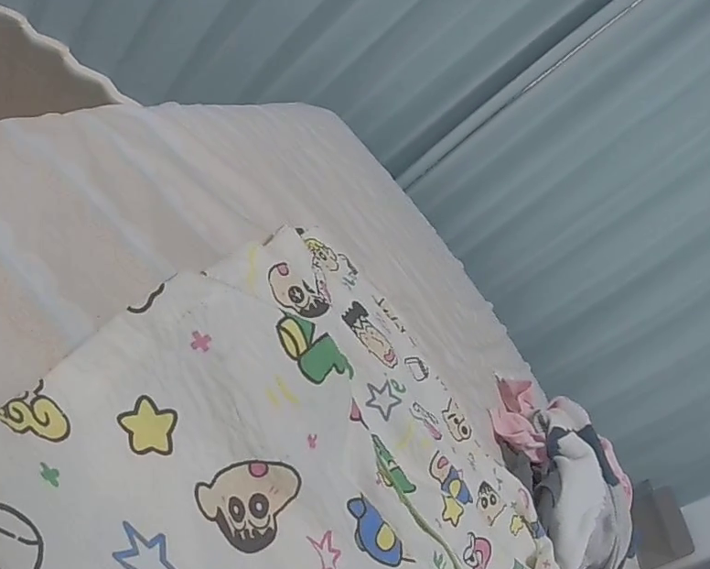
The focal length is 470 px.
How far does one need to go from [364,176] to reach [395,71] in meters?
0.598

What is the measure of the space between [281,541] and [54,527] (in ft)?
0.309

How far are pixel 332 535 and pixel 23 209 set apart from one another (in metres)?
0.207

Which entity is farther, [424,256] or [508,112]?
[508,112]

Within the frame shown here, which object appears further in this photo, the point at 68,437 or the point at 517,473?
the point at 517,473

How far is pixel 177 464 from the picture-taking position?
14.9 centimetres

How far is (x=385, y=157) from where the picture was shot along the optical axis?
58.25 inches

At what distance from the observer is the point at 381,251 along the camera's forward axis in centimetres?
66.0

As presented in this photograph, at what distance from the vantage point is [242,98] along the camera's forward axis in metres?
1.456

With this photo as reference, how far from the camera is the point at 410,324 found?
1.837ft

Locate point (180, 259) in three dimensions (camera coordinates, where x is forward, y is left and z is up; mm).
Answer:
(262, 95, 17)

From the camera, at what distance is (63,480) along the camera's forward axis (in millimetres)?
112

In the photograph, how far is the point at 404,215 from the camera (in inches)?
40.74

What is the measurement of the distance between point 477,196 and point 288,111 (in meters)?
0.772

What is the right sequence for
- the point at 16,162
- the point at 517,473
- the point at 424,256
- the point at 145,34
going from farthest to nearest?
the point at 145,34
the point at 424,256
the point at 517,473
the point at 16,162

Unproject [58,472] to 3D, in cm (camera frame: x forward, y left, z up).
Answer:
(11.3, 8.6, -5.2)

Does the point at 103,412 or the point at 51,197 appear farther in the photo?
the point at 51,197

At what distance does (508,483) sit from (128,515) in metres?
0.442

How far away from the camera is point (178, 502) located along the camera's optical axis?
5.54 inches

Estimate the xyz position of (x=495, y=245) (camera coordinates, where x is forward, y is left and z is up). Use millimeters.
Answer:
(1536, -421, 127)

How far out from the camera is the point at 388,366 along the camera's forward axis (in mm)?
399

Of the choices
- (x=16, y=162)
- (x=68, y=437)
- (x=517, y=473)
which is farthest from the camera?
(x=517, y=473)

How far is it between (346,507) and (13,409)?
0.155 m
